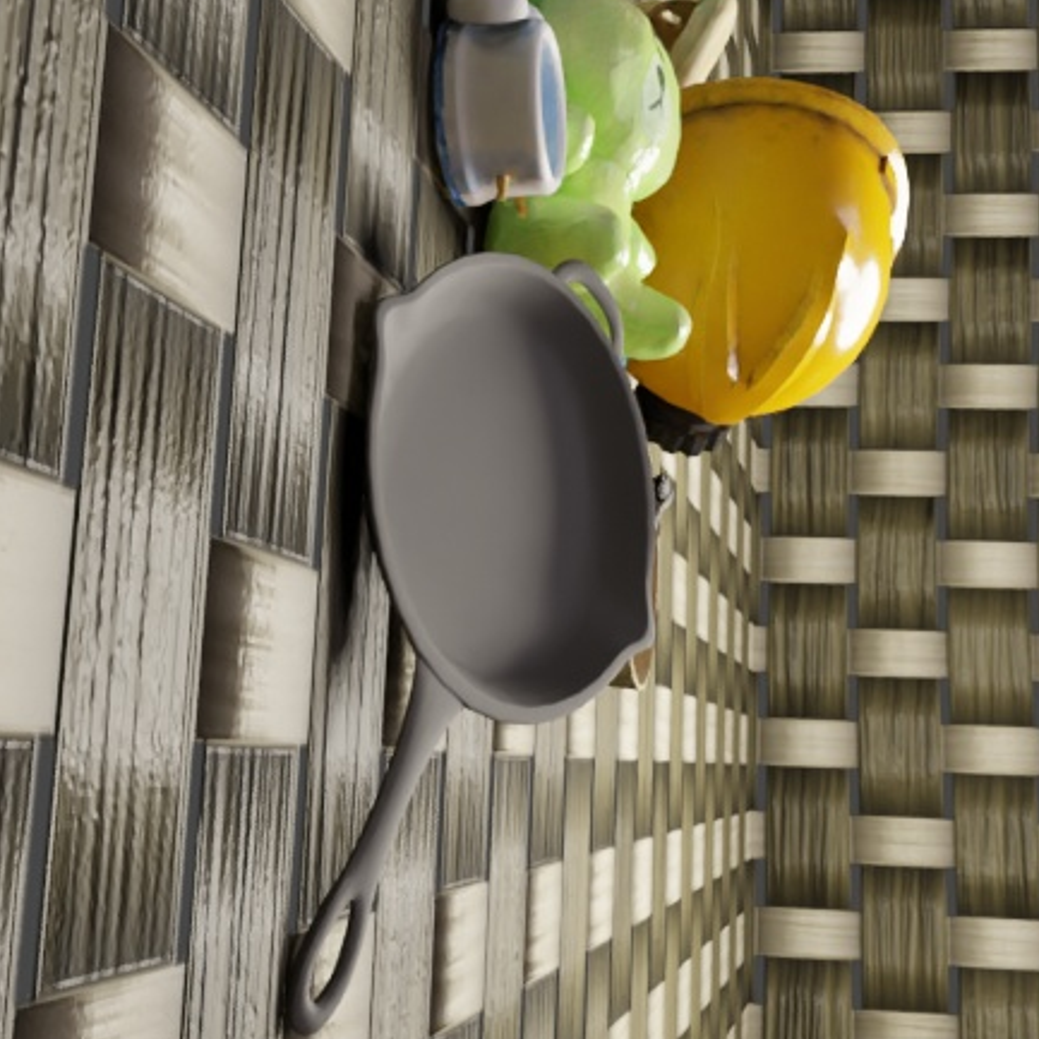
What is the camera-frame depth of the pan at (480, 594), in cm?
87.2
